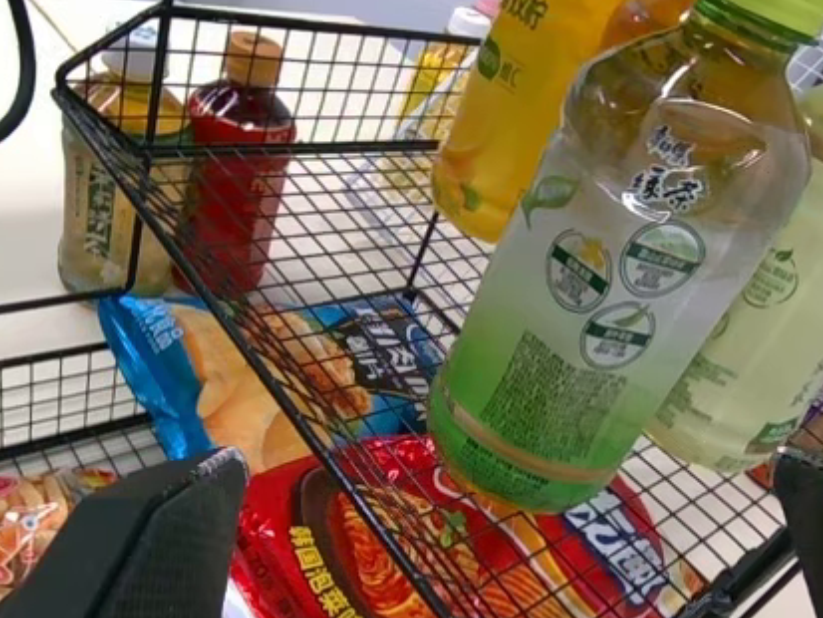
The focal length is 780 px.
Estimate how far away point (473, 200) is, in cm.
31.8
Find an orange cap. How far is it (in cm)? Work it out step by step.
Pixel: (254, 58)
Edge pixels: (226, 55), (279, 64)
Apparent size = √((279 − 226)² + (64 − 55)²) = 54 px
Actual size ≈ 2.7 cm
Distance from the camera = focal length × actual size ÷ apparent size = 780 × 2.7 ÷ 54 = 39.0 cm
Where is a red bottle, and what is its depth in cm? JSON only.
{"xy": [236, 188], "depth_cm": 41.7}
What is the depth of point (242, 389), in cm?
31.9
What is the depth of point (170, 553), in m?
0.076
